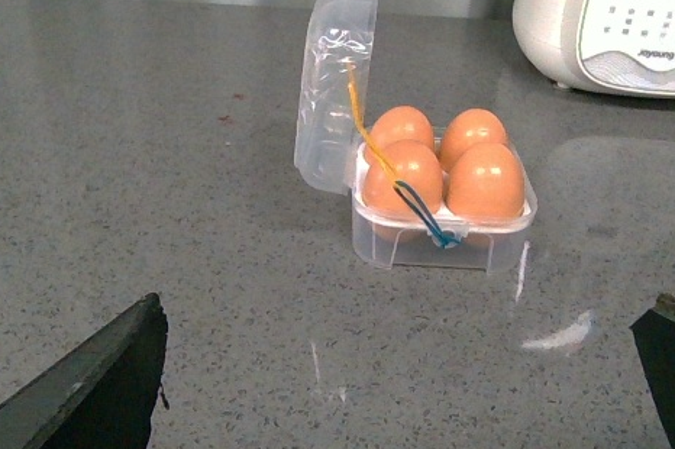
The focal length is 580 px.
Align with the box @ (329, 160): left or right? Easy: left.
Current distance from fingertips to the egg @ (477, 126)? roughly 24.5 cm
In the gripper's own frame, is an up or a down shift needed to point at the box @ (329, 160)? Go down.
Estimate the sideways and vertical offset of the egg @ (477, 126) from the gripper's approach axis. Move 6.4 cm right and 6.2 cm down.
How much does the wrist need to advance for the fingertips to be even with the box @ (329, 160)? Close to 18.8 cm.
